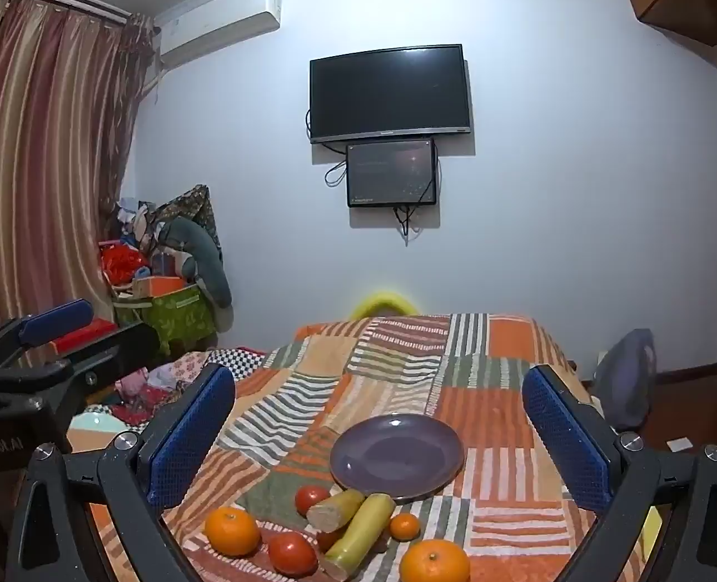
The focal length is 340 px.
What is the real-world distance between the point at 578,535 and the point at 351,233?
4.792ft

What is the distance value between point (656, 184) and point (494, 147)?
34.09 inches

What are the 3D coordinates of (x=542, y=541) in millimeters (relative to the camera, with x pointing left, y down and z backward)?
(-195, 281, -263)

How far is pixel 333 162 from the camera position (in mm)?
1522

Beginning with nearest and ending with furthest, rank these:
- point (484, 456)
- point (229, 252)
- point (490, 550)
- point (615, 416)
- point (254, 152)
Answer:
point (490, 550) < point (484, 456) < point (615, 416) < point (254, 152) < point (229, 252)

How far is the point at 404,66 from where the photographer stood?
1264mm

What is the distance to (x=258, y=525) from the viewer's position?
1.098 feet

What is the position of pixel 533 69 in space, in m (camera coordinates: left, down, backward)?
(-0.785, -1.005, -1.171)

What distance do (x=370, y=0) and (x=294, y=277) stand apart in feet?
4.910

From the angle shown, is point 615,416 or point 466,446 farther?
point 615,416

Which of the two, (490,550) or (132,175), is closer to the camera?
(490,550)

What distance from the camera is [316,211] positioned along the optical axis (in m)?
1.597

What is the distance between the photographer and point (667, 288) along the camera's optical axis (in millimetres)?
1210

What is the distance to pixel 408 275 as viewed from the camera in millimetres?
1553

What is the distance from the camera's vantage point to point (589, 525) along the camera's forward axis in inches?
10.37

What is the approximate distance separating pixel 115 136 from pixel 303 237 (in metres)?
1.413

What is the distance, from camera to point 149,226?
1628 mm

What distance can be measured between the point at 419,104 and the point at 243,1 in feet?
3.900

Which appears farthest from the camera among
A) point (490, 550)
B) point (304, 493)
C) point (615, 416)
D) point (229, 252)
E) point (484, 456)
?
point (229, 252)

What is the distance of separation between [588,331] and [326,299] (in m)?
1.301

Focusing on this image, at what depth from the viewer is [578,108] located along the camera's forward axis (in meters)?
1.158

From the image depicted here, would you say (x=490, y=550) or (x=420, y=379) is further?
(x=420, y=379)

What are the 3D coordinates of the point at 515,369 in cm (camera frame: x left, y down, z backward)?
(-32.5, 16.8, -65.2)
